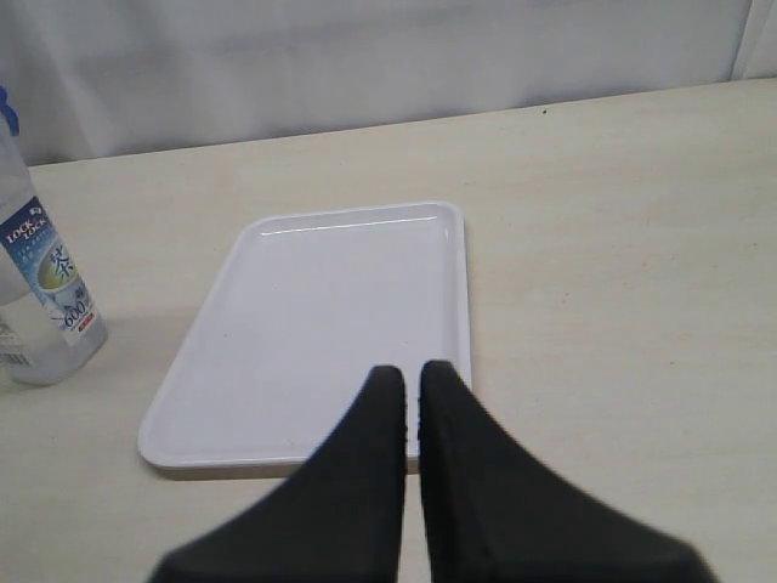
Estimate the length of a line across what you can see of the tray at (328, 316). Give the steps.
True size ≈ 19.7 cm
Opposite edges: (185, 340), (470, 335)
Apparent size = √((470 − 185)² + (340 − 335)²) = 285 px
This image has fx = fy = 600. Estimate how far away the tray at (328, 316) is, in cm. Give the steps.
Distance = focal length × true size / apparent size = 600 × 19.7 / 285 = 41.5 cm
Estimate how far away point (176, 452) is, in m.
0.351
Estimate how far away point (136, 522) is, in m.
0.319
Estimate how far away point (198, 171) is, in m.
0.679
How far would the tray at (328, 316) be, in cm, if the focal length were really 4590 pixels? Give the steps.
Distance = focal length × true size / apparent size = 4590 × 19.7 / 285 = 317.3 cm
